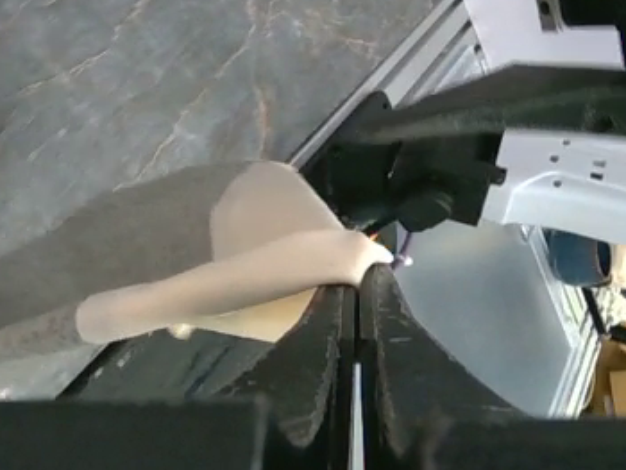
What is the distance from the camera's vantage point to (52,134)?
39.5cm

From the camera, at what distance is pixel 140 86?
437mm

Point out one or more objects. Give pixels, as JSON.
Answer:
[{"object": "underwear", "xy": [143, 268]}]

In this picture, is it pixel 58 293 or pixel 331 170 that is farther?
pixel 331 170

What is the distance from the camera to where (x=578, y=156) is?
45.7 cm

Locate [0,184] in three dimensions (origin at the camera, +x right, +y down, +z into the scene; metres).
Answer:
(-0.161, -0.026, 0.373)

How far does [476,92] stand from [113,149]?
24.9 centimetres

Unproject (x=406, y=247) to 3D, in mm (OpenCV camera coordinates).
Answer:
(87, 11, 641)

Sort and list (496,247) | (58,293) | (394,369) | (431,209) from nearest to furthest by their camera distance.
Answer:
(394,369) → (58,293) → (431,209) → (496,247)

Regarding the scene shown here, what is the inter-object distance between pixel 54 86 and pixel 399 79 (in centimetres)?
34.7

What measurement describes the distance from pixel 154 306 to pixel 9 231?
0.840ft

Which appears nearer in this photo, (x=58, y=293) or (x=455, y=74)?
(x=58, y=293)

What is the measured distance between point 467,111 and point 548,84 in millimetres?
29

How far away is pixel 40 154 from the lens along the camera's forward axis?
389 mm

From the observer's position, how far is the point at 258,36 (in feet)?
1.69

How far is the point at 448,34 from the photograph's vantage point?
0.72 metres

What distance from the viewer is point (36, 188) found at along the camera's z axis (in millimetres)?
387

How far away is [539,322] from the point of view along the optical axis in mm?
869
